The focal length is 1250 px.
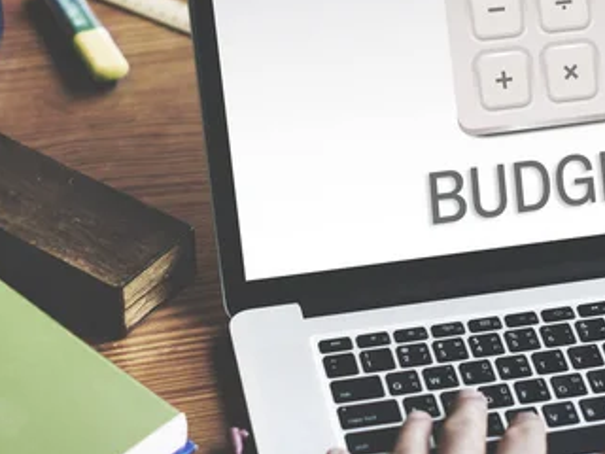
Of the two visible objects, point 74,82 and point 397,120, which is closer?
point 397,120

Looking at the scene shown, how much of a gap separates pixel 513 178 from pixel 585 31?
0.37 ft

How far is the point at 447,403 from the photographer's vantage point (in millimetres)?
719

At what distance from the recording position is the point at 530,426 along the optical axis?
69 centimetres

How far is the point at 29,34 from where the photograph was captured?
41.6 inches

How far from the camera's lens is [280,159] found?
784 millimetres

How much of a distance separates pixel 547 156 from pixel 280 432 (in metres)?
0.26

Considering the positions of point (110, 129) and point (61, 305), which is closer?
point (61, 305)

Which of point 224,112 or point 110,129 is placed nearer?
point 224,112

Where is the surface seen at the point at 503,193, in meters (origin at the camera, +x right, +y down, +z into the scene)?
(0.13, -0.02, 0.80)

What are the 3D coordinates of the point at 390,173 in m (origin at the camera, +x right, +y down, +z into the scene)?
(0.06, -0.03, 0.79)

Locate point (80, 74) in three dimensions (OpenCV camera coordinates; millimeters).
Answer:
(-179, -123, 1020)

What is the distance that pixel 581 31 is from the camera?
32.3 inches

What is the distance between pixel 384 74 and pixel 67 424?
29cm

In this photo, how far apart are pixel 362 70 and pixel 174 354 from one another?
217mm

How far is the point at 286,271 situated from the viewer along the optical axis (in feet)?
2.57

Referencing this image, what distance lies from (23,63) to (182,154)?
0.58 ft

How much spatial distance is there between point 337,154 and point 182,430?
198 mm

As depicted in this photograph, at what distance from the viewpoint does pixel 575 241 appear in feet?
2.64

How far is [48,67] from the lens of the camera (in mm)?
1026

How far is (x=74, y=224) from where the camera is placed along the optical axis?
0.82 metres
